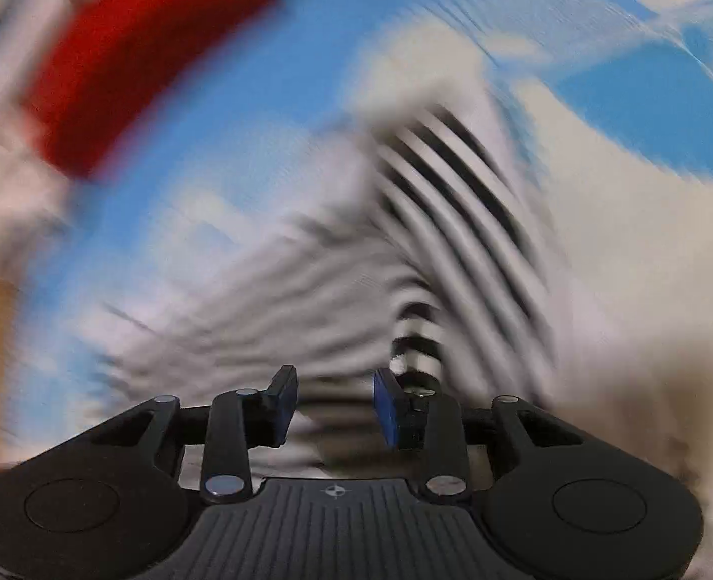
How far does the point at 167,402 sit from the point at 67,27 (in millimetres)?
808

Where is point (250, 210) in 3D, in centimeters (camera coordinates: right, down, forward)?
(-9.4, -7.0, 31.6)

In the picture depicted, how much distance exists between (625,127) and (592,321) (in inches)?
5.00

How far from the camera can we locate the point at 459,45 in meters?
0.261

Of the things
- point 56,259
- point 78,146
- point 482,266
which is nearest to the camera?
point 482,266

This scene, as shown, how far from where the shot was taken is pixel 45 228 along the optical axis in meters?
0.657

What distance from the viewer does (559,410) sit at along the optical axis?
151 mm

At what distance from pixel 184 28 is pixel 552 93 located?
57.6cm

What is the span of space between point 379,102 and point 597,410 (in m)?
0.269

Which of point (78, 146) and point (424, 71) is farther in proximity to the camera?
point (78, 146)

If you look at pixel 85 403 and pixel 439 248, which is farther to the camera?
pixel 85 403

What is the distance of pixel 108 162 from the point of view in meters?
0.632

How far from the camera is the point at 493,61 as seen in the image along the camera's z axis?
23.8 cm

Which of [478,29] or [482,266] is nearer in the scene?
[482,266]

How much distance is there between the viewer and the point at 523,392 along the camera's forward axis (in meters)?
0.163

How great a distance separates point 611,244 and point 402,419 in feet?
0.495

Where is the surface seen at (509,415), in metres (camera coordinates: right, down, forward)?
(0.038, 0.031, 0.083)

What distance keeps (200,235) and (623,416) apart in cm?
36.7

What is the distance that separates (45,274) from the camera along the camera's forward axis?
68.7cm

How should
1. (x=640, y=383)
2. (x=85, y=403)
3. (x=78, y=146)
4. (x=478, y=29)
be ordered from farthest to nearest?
(x=78, y=146) → (x=85, y=403) → (x=478, y=29) → (x=640, y=383)

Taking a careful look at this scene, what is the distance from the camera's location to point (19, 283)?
812 millimetres

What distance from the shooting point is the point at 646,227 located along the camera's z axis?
0.501 feet

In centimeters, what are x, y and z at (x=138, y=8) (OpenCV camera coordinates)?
(-33.8, -44.7, 38.8)
